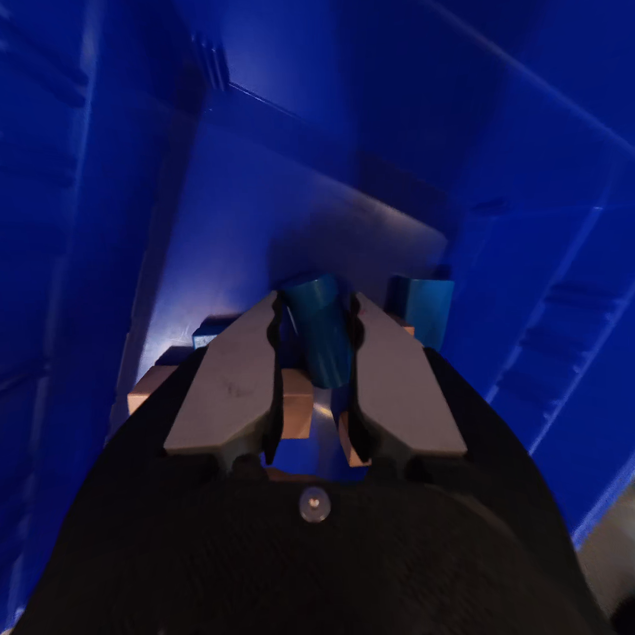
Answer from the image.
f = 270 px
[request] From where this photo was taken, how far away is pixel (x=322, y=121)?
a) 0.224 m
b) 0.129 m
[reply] b
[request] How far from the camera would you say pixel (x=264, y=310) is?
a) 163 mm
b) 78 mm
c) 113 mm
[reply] c
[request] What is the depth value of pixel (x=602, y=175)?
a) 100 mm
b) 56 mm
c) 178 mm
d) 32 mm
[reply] a
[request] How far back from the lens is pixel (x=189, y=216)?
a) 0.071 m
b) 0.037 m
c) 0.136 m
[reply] c
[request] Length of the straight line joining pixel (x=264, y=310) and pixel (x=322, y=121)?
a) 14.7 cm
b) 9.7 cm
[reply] b
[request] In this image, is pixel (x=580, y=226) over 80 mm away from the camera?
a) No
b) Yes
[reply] b
